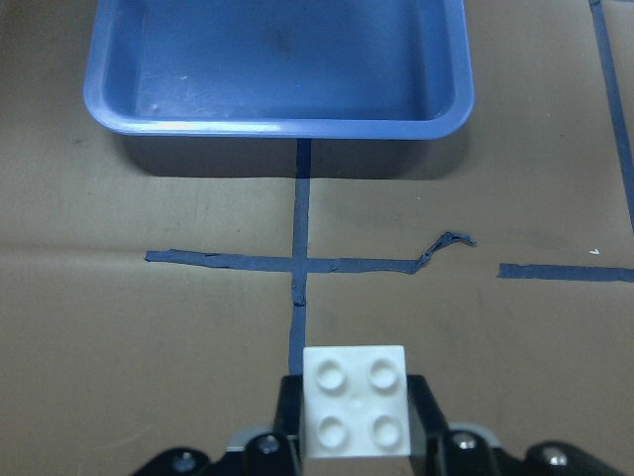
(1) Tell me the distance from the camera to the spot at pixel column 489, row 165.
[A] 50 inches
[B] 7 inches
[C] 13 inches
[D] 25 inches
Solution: [C] 13 inches
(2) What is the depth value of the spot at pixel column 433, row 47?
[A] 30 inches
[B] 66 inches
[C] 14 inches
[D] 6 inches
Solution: [C] 14 inches
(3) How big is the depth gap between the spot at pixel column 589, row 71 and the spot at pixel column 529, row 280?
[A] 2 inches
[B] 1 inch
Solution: [A] 2 inches
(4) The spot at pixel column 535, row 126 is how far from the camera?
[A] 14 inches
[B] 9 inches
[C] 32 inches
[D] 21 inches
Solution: [A] 14 inches
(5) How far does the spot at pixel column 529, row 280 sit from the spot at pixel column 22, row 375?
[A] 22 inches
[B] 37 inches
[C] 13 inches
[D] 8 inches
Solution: [C] 13 inches
